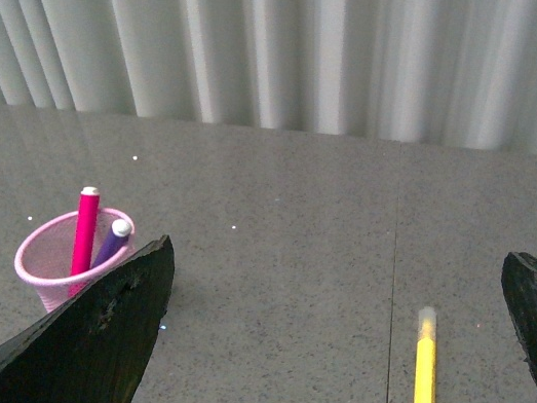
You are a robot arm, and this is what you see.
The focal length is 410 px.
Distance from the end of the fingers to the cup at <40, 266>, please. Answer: The cup at <40, 266> lies roughly 32.4 centimetres from the fingertips.
